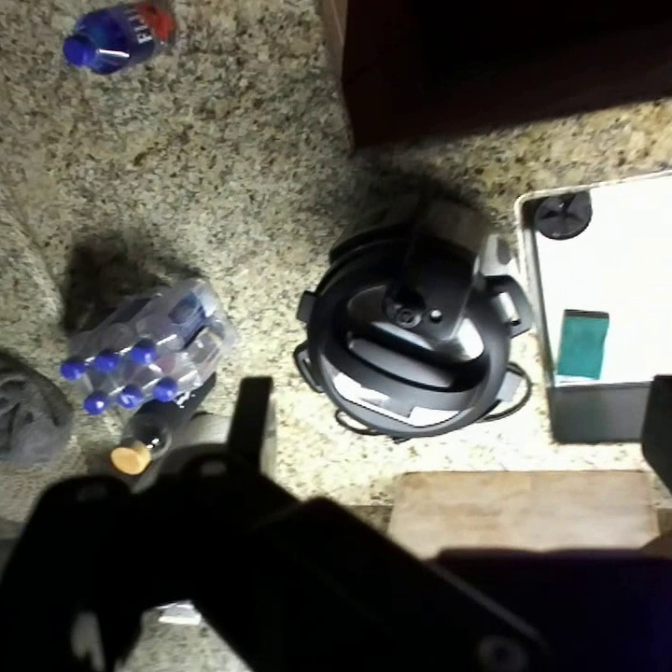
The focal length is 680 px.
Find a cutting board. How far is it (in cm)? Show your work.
Location: (463, 510)
Endpoints: (392, 516), (651, 504)
Size in pixels = √((651 - 392)² + (516 - 504)²) = 259 px
Actual size ≈ 37.6 cm
Distance = focal length × actual size / size in pixels = 680 × 37.6 / 259 = 98.7 cm
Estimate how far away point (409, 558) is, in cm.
8.6
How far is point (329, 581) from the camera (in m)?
0.083
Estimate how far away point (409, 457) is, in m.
1.128
